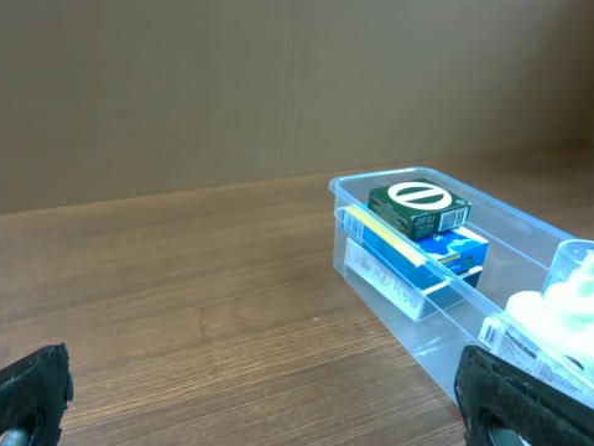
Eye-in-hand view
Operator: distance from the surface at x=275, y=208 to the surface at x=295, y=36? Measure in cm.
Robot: Around 24.5 cm
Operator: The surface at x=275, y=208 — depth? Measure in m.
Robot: Around 0.569 m
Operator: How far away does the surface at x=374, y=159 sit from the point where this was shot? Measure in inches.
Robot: Around 28.7 in
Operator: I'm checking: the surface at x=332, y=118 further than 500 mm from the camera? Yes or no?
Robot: Yes
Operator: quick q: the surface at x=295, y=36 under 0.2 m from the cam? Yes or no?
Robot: No
